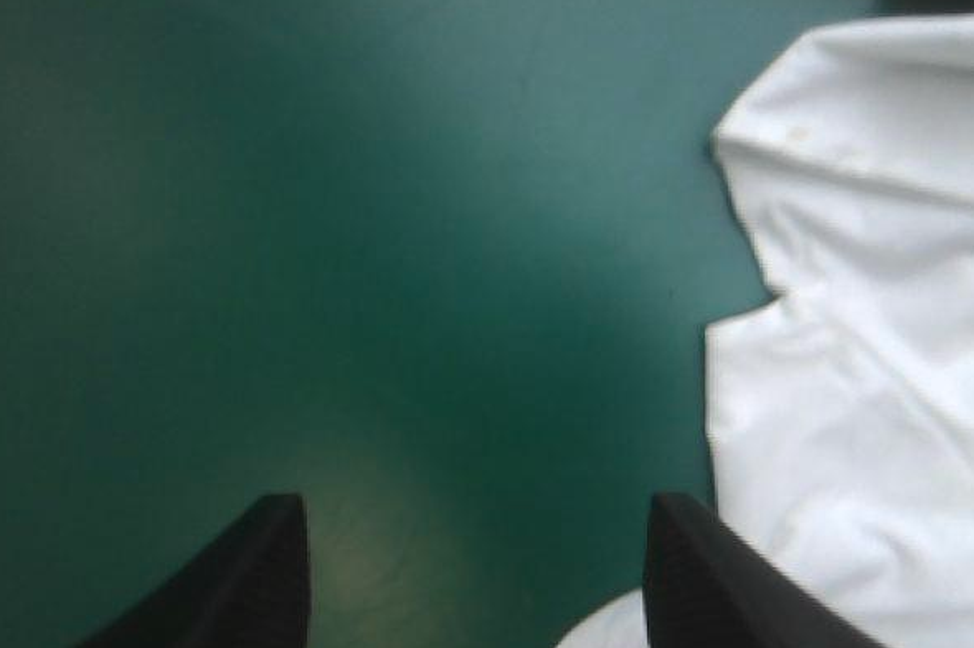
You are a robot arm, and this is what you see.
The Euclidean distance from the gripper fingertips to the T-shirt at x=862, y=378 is 181 millimeters.
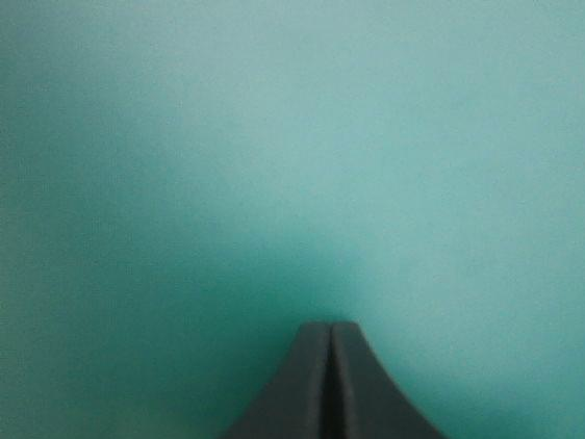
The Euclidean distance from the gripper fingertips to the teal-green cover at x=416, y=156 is 51 millimeters.
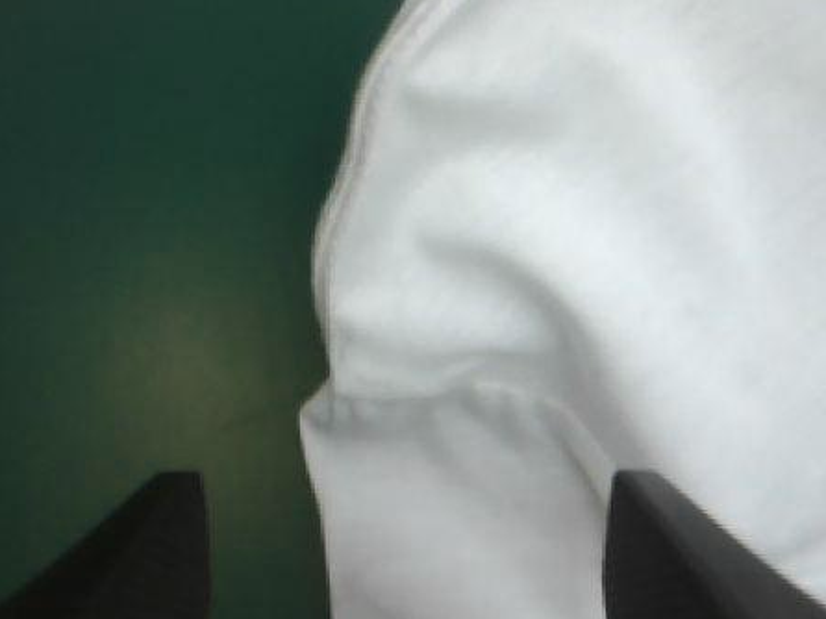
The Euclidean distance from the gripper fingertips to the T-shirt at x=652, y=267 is 69 millimeters.
